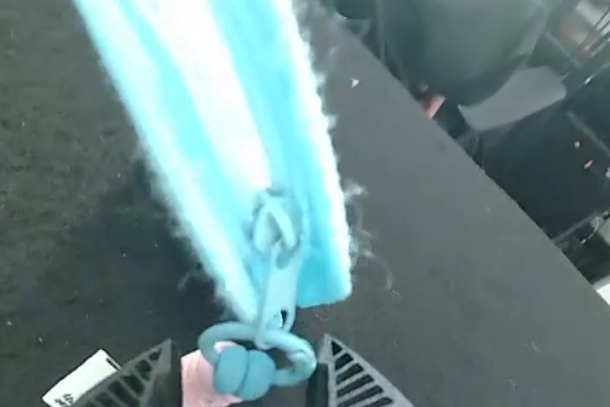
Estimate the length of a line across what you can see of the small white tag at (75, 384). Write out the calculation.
True size ~ 3.0 cm
Opposite edges: (49, 406), (111, 357)
Size in the image = sqrt((111 - 49)**2 + (406 - 357)**2) = 79 px
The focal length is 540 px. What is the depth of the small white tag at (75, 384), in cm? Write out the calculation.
Distance from the camera = focal length * true size / size in the image = 540 * 3.0 / 79 = 20.5 cm
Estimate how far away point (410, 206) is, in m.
0.35
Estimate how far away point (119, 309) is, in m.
0.24
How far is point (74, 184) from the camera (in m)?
0.26
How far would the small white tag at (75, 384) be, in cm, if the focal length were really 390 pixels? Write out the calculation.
Distance from the camera = focal length * true size / size in the image = 390 * 3.0 / 79 = 14.8 cm
